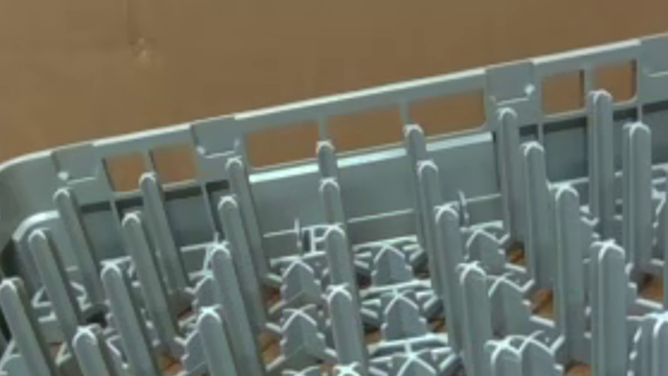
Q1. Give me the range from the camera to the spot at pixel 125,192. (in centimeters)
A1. 51.0 cm.

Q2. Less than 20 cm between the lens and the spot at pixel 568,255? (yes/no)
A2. no

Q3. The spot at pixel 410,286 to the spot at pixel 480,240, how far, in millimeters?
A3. Roughly 47 mm.

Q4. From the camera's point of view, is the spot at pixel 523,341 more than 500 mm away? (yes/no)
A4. no

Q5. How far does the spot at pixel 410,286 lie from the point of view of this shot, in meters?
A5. About 0.441 m.

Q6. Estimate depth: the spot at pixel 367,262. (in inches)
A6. 18.8 in, roughly.

